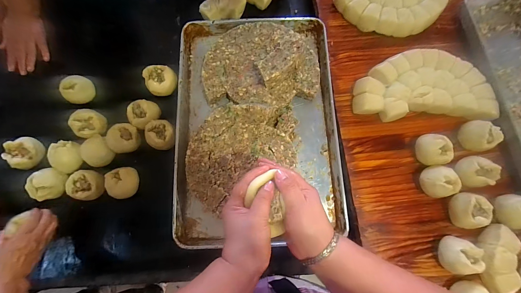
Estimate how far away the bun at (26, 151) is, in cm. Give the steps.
Endpoints: (1, 154), (45, 154)
Real span ≈ 10.9 cm
Span in the image = 45 − 1 = 44 px
Focal length ≈ 240 px
Depth = focal length × real span ÷ span in the image = 240 × 10.9 ÷ 44 = 59.5 cm
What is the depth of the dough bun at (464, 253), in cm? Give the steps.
Endpoints: (437, 253), (483, 253)
Real span ≈ 10.2 cm
Span in the image = 483 − 437 = 46 px
Depth = focal length × real span ÷ span in the image = 240 × 10.2 ÷ 46 = 53.2 cm
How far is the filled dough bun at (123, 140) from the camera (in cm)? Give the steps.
Endpoints: (105, 138), (140, 138)
Real span ≈ 9.1 cm
Span in the image = 140 − 105 = 35 px
Depth = focal length × real span ÷ span in the image = 240 × 9.1 ÷ 35 = 62.4 cm
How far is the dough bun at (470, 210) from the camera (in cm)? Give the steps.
Endpoints: (448, 210), (493, 210)
Real span ≈ 10.3 cm
Span in the image = 493 − 448 = 45 px
Depth = focal length × real span ÷ span in the image = 240 × 10.3 ÷ 45 = 54.9 cm
